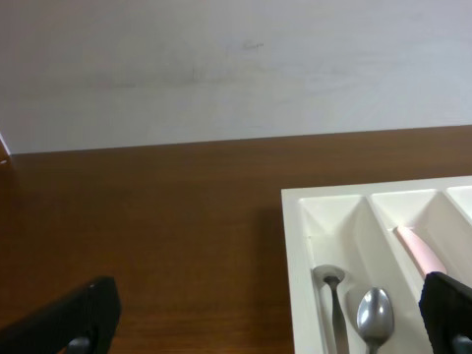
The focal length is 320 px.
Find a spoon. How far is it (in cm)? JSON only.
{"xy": [375, 314], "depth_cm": 25.4}
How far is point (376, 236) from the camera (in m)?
0.310
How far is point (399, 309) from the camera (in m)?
0.251
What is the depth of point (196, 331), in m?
0.273
